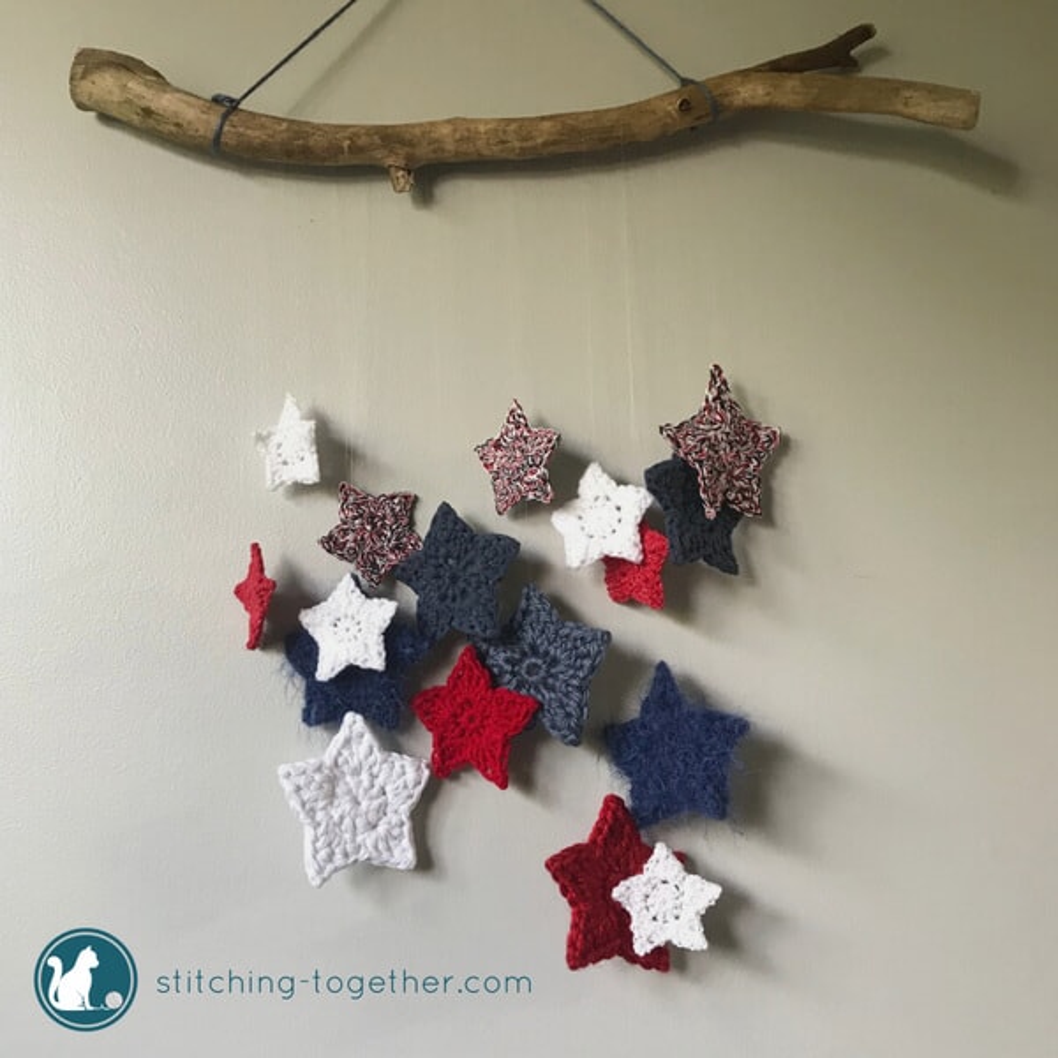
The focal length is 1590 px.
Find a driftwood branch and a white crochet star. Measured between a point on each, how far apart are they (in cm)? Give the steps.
Driftwood branch: pixel (515, 138), depth ≈ 86.0 cm
White crochet star: pixel (355, 803), depth ≈ 85.4 cm
Gap in the image plane ≈ 36.8 cm
Depth gap = 86.0 − 85.4 = 0.6 cm
Total distance = √(gap in the image plane² + depth gap²) = √(36.8² + 0.6²) = 36.8 cm
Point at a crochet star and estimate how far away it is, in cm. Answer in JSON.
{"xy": [598, 886], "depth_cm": 85.3}
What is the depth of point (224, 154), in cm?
87.2
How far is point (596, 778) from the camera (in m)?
0.875
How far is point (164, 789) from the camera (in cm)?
86.5
